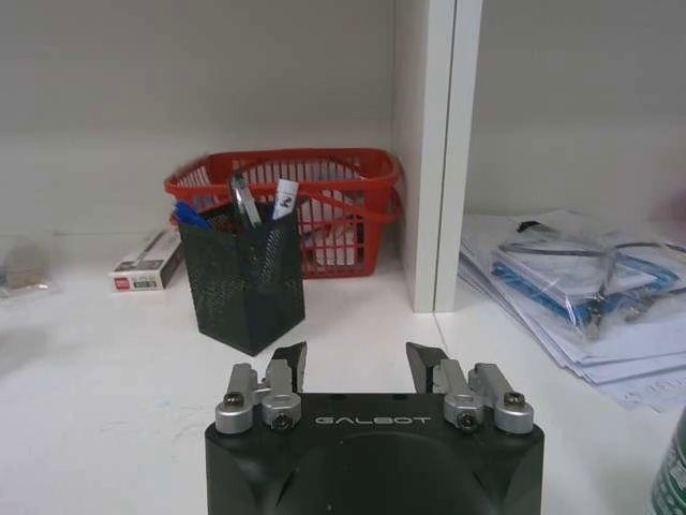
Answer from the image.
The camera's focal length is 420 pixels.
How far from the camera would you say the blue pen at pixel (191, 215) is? ~340 mm.
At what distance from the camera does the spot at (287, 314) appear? ~377 mm.
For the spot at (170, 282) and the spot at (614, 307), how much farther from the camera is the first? ~122 mm.
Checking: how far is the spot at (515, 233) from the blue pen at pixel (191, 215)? ~359 mm.
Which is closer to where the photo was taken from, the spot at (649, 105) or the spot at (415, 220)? The spot at (415, 220).
